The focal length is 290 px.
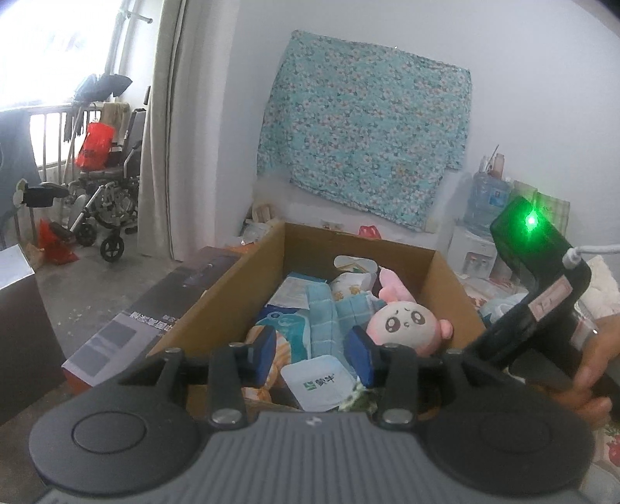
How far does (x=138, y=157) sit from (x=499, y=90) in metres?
2.431

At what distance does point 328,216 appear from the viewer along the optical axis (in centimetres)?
202.8

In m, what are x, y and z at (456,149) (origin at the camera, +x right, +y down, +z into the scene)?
(0.965, -0.784, 1.676)

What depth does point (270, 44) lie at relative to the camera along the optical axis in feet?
4.938

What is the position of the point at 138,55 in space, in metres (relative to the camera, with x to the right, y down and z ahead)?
(-1.751, -2.095, 1.908)

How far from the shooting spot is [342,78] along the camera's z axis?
5.395 feet

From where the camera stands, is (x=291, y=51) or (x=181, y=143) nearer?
(x=181, y=143)

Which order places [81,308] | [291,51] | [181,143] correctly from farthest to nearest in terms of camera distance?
1. [291,51]
2. [181,143]
3. [81,308]

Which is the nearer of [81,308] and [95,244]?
[81,308]

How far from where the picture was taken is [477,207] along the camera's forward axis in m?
1.619

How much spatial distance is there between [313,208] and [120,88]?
1.772 m

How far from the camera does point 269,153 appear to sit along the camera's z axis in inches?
75.79

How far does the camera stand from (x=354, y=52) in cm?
155.6

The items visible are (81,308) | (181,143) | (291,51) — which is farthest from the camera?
(291,51)

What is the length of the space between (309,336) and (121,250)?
171.3 cm

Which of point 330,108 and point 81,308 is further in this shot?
point 330,108

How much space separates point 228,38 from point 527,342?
1.695 meters

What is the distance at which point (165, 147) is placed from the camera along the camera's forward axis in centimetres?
134.4

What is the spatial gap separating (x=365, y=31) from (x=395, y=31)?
0.209 metres

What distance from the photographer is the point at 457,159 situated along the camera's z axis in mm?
1699

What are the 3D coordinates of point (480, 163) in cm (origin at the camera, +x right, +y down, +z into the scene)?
(114.9, -70.6, 166.7)

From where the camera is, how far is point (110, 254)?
1.485m

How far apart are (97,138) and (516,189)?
9.357ft
